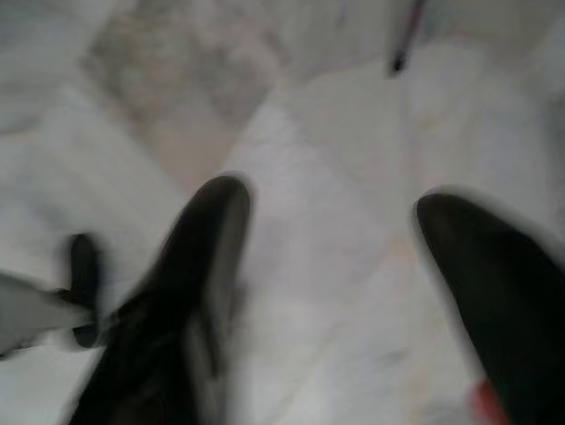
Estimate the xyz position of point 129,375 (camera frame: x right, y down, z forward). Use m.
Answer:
(-0.028, 0.030, 0.068)

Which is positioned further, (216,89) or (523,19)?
(523,19)

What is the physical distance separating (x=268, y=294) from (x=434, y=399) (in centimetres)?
33.3

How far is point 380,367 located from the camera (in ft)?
2.061

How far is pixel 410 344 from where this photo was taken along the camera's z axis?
2.073ft

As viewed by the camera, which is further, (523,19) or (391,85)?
(523,19)

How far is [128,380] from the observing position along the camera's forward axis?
68mm

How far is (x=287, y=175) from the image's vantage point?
2.083ft

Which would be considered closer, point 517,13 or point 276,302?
point 276,302

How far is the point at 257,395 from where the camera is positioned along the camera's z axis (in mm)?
616

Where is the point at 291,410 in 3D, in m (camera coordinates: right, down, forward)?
(0.014, 0.327, 0.617)

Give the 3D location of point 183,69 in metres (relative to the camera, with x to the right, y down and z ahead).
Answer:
(-0.171, -0.247, 0.642)

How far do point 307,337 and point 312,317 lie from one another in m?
0.033

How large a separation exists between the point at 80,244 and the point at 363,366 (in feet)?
1.628

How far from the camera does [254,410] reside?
0.614 metres

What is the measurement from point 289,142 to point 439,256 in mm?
562

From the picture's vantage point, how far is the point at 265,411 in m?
0.615

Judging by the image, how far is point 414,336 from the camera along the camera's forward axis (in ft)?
2.074

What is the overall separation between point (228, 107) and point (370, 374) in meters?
0.511

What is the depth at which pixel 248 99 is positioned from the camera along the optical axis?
2.101 ft

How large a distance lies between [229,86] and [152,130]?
0.496 ft
